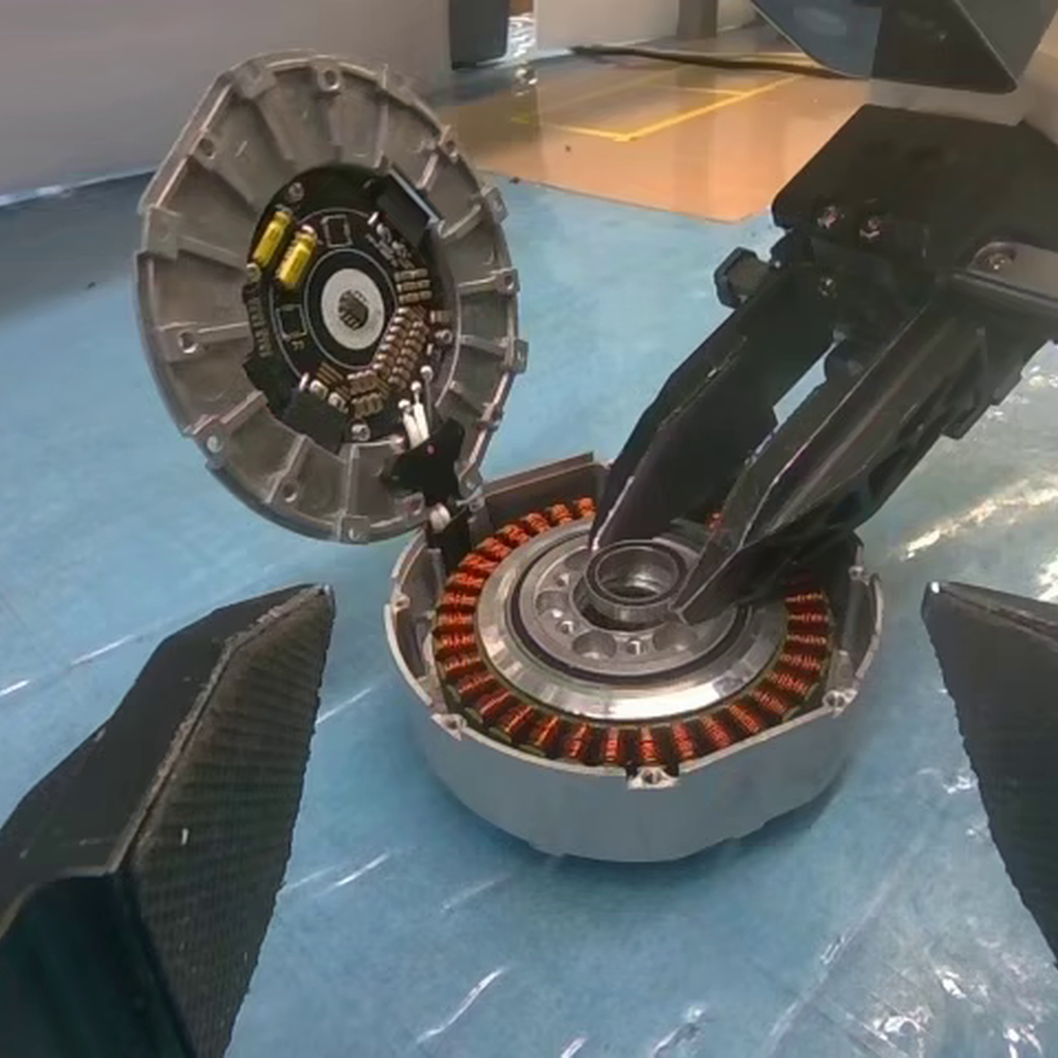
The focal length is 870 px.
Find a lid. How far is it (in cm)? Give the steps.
Pixel: (331, 285)
Endpoints: (298, 53), (359, 541)
Apparent span = √((359 − 298)² + (541 − 53)²) = 492 px
True span ≈ 9.1 cm
Distance = focal length × true span / apparent span = 870 × 9.1 / 492 = 16.1 cm
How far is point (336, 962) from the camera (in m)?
0.15
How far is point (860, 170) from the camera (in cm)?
16.9
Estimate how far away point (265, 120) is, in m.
0.15
